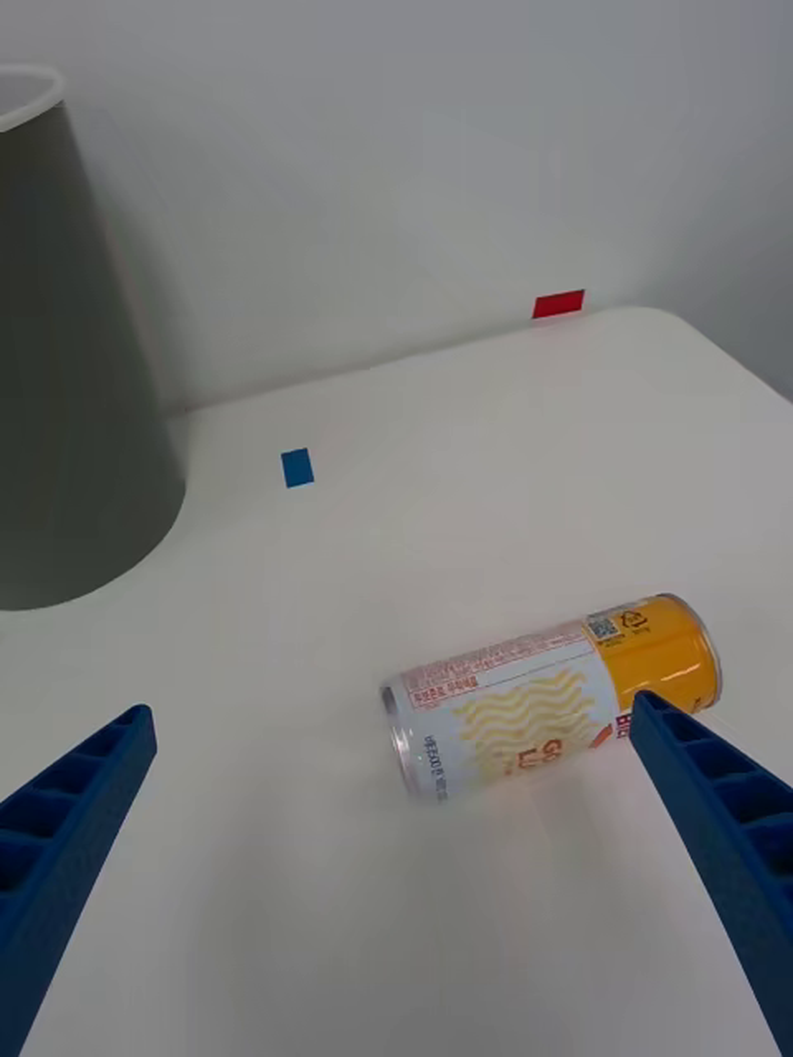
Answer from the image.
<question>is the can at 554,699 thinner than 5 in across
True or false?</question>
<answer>true</answer>
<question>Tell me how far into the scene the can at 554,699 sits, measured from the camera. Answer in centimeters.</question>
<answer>25.0 cm</answer>
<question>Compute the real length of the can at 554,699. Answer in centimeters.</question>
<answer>13.3 cm</answer>
